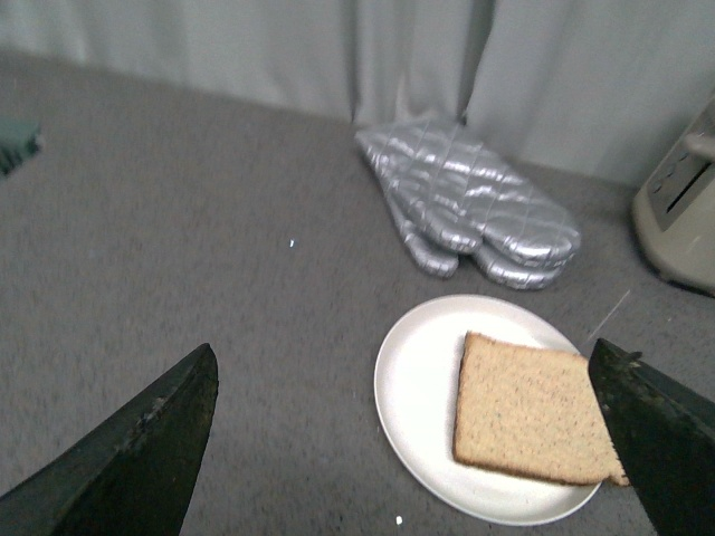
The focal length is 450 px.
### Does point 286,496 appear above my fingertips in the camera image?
no

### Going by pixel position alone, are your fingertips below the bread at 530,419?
no

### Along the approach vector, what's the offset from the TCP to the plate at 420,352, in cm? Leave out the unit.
22.0

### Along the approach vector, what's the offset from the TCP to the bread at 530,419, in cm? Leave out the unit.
15.6

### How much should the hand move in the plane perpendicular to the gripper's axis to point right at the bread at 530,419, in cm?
12.1 to the right, 19.5 down

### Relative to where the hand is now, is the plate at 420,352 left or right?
right

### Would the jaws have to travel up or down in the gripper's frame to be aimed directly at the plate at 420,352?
down

